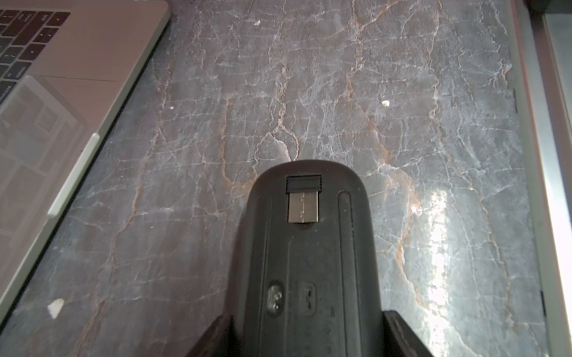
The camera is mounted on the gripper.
Give me the depth of the wireless mouse receiver @ (303, 200).
Somewhere near 9.6 cm.
Of point (389, 50) and the black mouse @ (307, 272), which one is farther from the camera?
My answer is point (389, 50).
nearer the camera? point (35, 303) or the laptop @ (17, 140)
Point (35, 303) is closer.
Between point (425, 279) and point (405, 58), how much farther out is the latter?
Something like 5.6 cm.
Work out how far point (471, 334) is from the camera's viewpoint.
Maybe 9.8 cm.
